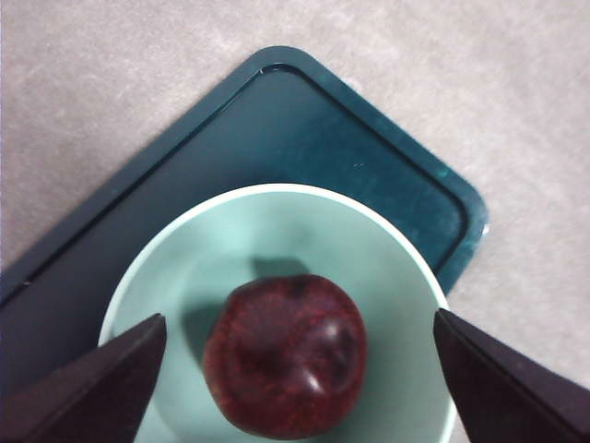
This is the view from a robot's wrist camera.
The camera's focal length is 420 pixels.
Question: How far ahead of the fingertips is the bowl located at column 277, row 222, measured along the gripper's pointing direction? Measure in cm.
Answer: approximately 6.4cm

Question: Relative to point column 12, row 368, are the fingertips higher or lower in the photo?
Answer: higher

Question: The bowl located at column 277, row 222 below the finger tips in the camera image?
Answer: no

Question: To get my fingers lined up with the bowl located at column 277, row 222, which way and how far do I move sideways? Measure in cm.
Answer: left 1.2cm

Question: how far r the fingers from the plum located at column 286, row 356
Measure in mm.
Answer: approximately 20mm

